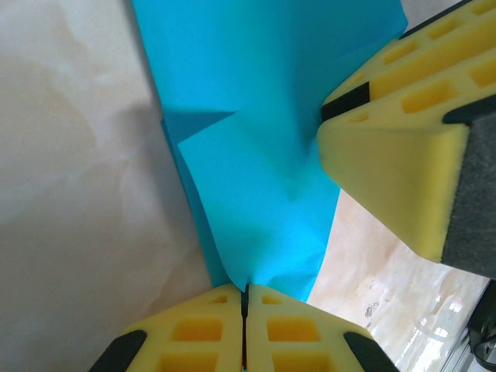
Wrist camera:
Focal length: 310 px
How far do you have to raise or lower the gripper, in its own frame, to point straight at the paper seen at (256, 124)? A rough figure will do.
5 cm up
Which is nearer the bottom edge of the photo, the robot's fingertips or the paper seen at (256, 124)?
the robot's fingertips
